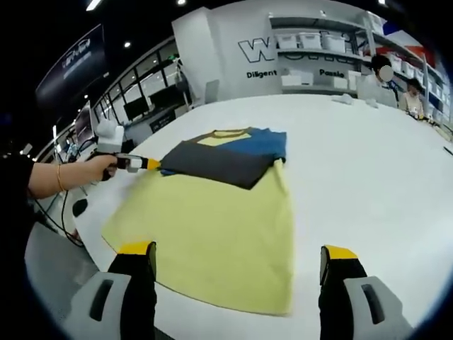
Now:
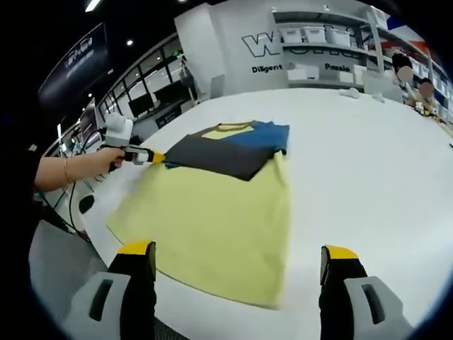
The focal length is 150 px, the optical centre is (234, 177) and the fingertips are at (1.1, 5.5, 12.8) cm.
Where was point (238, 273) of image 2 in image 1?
[239, 283]
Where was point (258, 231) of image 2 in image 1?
[260, 240]
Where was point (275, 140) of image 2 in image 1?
[274, 148]
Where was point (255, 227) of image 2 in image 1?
[256, 235]
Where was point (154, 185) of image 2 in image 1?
[150, 192]
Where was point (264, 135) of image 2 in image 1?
[261, 142]
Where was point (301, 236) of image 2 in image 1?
[302, 243]
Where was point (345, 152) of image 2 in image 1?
[339, 159]
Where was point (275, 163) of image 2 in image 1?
[275, 171]
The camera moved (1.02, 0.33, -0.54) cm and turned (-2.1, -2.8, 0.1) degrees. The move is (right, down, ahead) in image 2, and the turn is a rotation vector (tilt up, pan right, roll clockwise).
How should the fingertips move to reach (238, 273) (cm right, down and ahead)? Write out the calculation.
In image 1: (239, 283)
Lens distortion: too large to triangulate
Depth by eye ~ 13.6 cm
Right of the camera ~ 0.4 cm
Down from the camera ~ 10.2 cm
Offset = (right, down, depth) - fingertips = (0.4, 10.2, 13.6) - (1.1, 5.5, 12.8) = (-0.7, 4.7, 0.8) cm
If I closed now, would that point be between the fingertips? no
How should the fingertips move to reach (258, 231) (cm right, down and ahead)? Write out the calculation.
In image 1: (260, 240)
Lens distortion: small
Without the rotation = (260, 240) rotated by (2.1, 2.8, -0.1) degrees = (267, 234)
Shift in x = 267 - 258 = 9 px, too small to triangulate
Depth by eye ~ 17.1 cm
Right of the camera ~ 2.9 cm
Down from the camera ~ 6.6 cm
Offset = (right, down, depth) - fingertips = (2.9, 6.6, 17.1) - (1.1, 5.5, 12.8) = (1.8, 1.1, 4.3) cm
If I closed now, would that point be between the fingertips? no
